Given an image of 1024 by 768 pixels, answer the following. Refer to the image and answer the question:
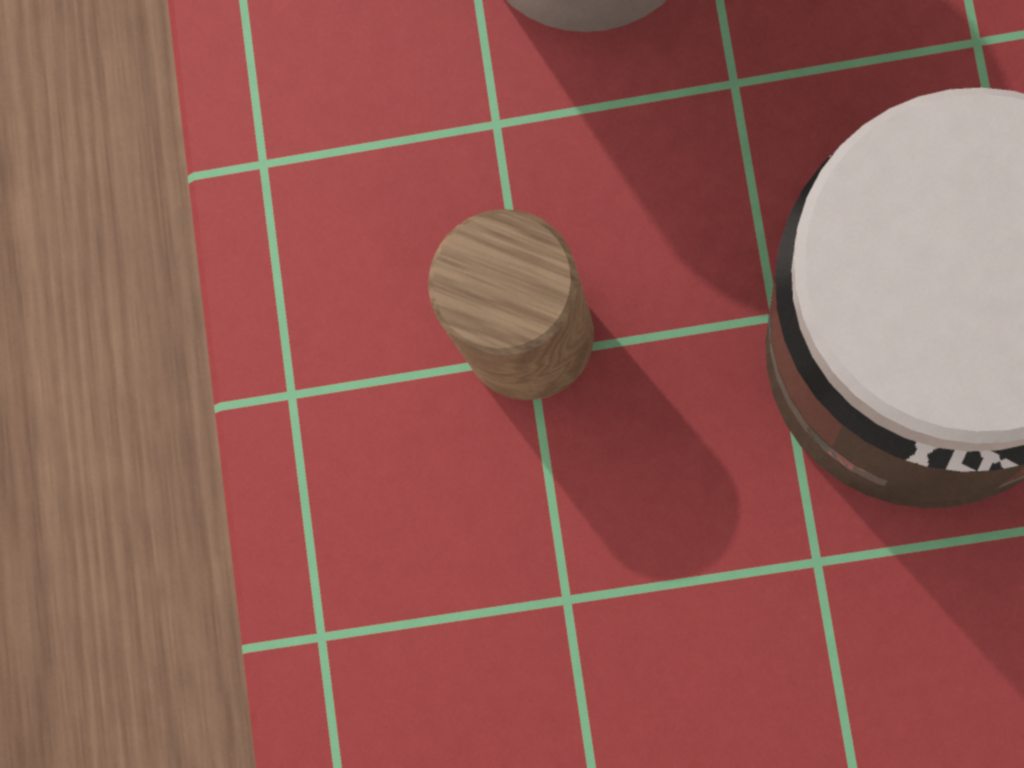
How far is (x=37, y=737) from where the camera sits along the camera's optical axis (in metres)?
1.253

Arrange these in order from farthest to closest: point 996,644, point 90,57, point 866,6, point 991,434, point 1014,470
point 90,57 → point 866,6 → point 996,644 → point 1014,470 → point 991,434

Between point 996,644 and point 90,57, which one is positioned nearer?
point 996,644

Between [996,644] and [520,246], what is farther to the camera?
[996,644]

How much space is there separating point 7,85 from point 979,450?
109.4 cm

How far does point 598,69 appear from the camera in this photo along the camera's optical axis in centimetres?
47.0

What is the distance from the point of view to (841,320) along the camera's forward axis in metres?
0.358

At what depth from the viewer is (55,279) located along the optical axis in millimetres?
1306

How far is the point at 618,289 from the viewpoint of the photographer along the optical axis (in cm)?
46.0

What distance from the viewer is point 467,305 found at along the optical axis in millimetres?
400

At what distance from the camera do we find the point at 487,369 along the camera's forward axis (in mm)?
421

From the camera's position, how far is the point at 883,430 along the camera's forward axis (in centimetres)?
37.0

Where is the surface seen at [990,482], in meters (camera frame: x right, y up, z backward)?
(0.100, -0.021, -0.394)

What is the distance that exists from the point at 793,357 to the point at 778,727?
0.344 feet

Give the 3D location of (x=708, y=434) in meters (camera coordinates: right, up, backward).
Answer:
(0.047, -0.012, -0.451)

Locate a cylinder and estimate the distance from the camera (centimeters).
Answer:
[513, 303], 39.9 centimeters

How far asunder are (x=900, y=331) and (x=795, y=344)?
0.026m

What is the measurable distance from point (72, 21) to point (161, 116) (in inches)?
3.90
